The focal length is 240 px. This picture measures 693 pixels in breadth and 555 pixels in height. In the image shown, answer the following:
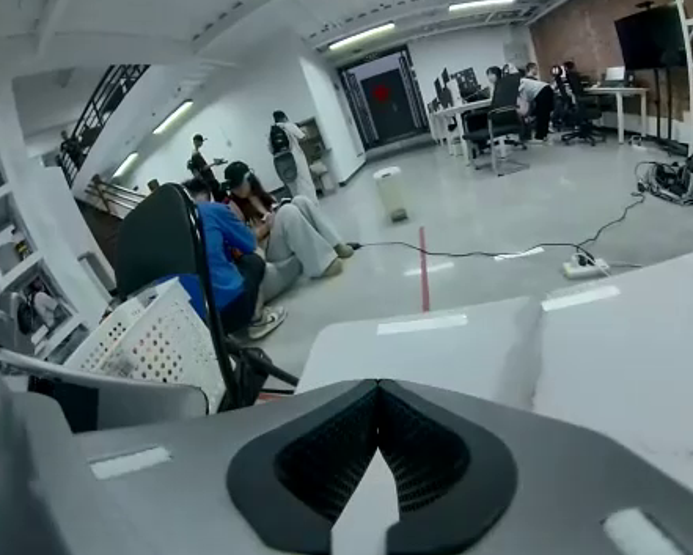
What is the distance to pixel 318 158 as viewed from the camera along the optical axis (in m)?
3.65

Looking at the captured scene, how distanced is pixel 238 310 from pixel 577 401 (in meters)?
1.12

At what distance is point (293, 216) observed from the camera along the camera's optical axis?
4.444 ft

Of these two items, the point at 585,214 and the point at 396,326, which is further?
the point at 585,214

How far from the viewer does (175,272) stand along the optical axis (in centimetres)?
41.0

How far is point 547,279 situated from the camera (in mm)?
783

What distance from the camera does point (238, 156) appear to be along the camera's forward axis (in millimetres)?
4070

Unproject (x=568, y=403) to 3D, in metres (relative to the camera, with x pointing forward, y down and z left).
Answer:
(0.169, 0.137, -0.224)

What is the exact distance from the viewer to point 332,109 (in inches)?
155.70

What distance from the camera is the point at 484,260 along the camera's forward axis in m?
1.05

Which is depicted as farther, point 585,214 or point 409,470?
point 585,214

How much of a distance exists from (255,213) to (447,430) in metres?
1.74

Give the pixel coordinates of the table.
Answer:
(662, 340)

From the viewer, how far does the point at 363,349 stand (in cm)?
35.0

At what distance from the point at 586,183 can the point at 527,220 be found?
873 millimetres

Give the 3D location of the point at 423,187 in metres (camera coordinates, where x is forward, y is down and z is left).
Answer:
(2.333, -0.959, -0.810)

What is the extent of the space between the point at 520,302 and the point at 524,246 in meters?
0.97
